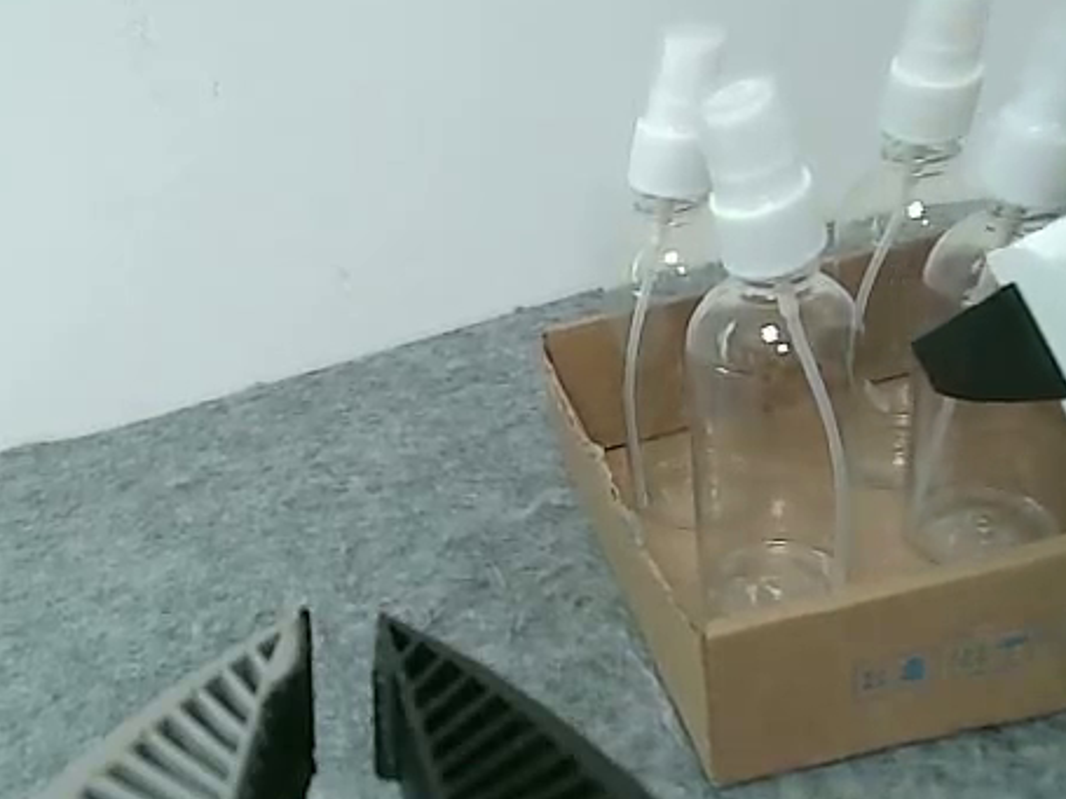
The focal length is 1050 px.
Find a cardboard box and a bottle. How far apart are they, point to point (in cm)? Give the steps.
Cardboard box: pixel (926, 652), depth: about 23.7 cm
Bottle: pixel (769, 331), depth: about 25.1 cm
Gap in the image plane: about 7.9 cm
Depth gap = 25.1 - 23.7 = 1.4 cm
Total distance = sqrt(gap in the image plane^2 + depth gap^2) = sqrt(7.9^2 + 1.4^2) = 8.0 cm
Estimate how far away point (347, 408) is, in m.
0.453
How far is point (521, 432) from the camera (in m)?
0.409
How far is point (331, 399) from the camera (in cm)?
46.4
